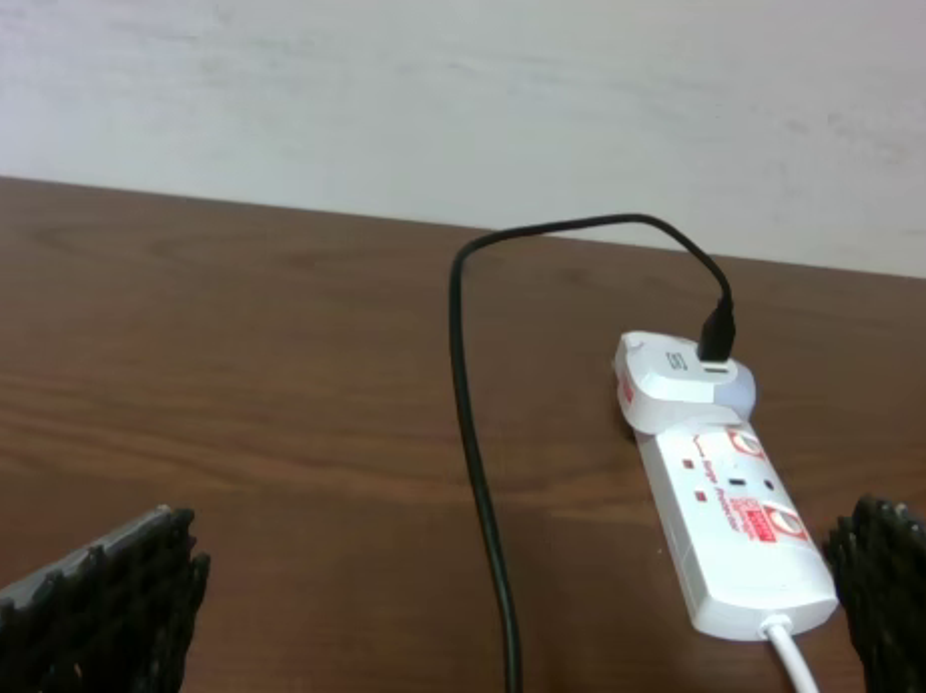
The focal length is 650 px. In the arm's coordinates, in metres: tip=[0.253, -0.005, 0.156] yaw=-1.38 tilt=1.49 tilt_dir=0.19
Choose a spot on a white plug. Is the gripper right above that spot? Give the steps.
White plug: pixel (754, 573)
Where the gripper would land: below the picture
Gap right in the picture ~ 0.119 m
Gap up in the picture ~ 0.123 m
Picture right, in the arm's axes = (cos(yaw), sin(yaw)) = (cos(-1.38), sin(-1.38)) = (0.190, -0.982)
Picture up, in the arm's axes = (-sin(yaw), cos(yaw)) = (0.982, 0.190)
Move = gap right * picture right + gap up * picture up = 0.119 * (0.190, -0.982) + 0.123 * (0.982, 0.190) = (0.143, -0.093) m
Target = tip + move = (0.253, -0.005) + (0.143, -0.093) = (0.396, -0.098) m
Distance to move = sqrt(0.143**2 + (-0.093)**2) = 0.171 m
Lined up (within 0.02 m)? 0.171 >= 0.02, so no
